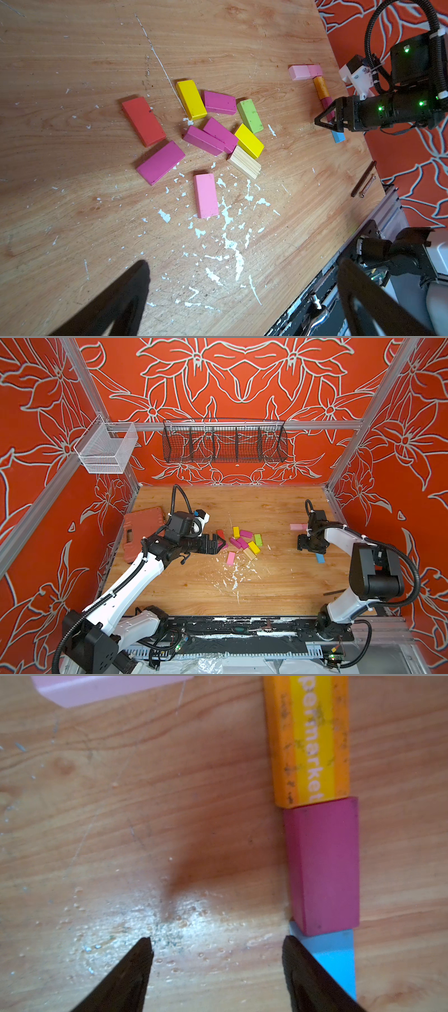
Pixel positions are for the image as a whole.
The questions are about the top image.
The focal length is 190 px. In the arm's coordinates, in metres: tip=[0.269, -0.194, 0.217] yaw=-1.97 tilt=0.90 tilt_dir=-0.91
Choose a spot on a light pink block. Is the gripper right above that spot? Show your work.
Light pink block: pixel (206, 195)
Going straight down, the gripper lands at: (167, 240)
Error right in the picture: about 0.046 m
Error up in the picture: about 0.058 m
Picture right, in the arm's axes = (cos(yaw), sin(yaw)) = (cos(-1.97), sin(-1.97)) = (-0.389, -0.921)
Picture up, in the arm's axes = (-sin(yaw), cos(yaw)) = (0.921, -0.389)
Move = error right * picture right + error up * picture up = 0.046 * (-0.389, -0.921) + 0.058 * (0.921, -0.389) = (0.036, -0.065) m
Target = tip + move = (0.269, -0.194) + (0.036, -0.065) = (0.305, -0.259) m
Distance to move = sqrt(0.036^2 + (-0.065)^2) = 0.074 m
Lined up (within 0.02 m)? 0.074 >= 0.02, so no
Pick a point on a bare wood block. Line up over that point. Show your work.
Bare wood block: pixel (244, 165)
Going straight down, the gripper lands at: (167, 240)
Error right in the picture: about 0.112 m
Error up in the picture: about 0.108 m
Picture right, in the arm's axes = (cos(yaw), sin(yaw)) = (cos(-1.97), sin(-1.97)) = (-0.389, -0.921)
Picture up, in the arm's axes = (-sin(yaw), cos(yaw)) = (0.921, -0.389)
Move = error right * picture right + error up * picture up = 0.112 * (-0.389, -0.921) + 0.108 * (0.921, -0.389) = (0.056, -0.145) m
Target = tip + move = (0.269, -0.194) + (0.056, -0.145) = (0.325, -0.339) m
Distance to move = sqrt(0.056^2 + (-0.145)^2) = 0.155 m
Already lined up (within 0.02 m)? 0.155 >= 0.02, so no
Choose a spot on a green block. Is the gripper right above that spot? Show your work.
Green block: pixel (250, 114)
Going straight down, the gripper lands at: (167, 240)
Error right in the picture: about 0.122 m
Error up in the picture: about 0.202 m
Picture right, in the arm's axes = (cos(yaw), sin(yaw)) = (cos(-1.97), sin(-1.97)) = (-0.389, -0.921)
Picture up, in the arm's axes = (-sin(yaw), cos(yaw)) = (0.921, -0.389)
Move = error right * picture right + error up * picture up = 0.122 * (-0.389, -0.921) + 0.202 * (0.921, -0.389) = (0.139, -0.191) m
Target = tip + move = (0.269, -0.194) + (0.139, -0.191) = (0.408, -0.385) m
Distance to move = sqrt(0.139^2 + (-0.191)^2) = 0.236 m
Lined up (within 0.02 m)? 0.236 >= 0.02, so no
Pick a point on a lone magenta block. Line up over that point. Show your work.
Lone magenta block: pixel (160, 161)
Going straight down, the gripper lands at: (167, 240)
Error right in the picture: about -0.022 m
Error up in the picture: about 0.096 m
Picture right, in the arm's axes = (cos(yaw), sin(yaw)) = (cos(-1.97), sin(-1.97)) = (-0.389, -0.921)
Picture up, in the arm's axes = (-sin(yaw), cos(yaw)) = (0.921, -0.389)
Move = error right * picture right + error up * picture up = -0.022 * (-0.389, -0.921) + 0.096 * (0.921, -0.389) = (0.097, -0.017) m
Target = tip + move = (0.269, -0.194) + (0.097, -0.017) = (0.366, -0.211) m
Distance to move = sqrt(0.097^2 + (-0.017)^2) = 0.098 m
Already lined up (within 0.02 m)? 0.098 >= 0.02, so no
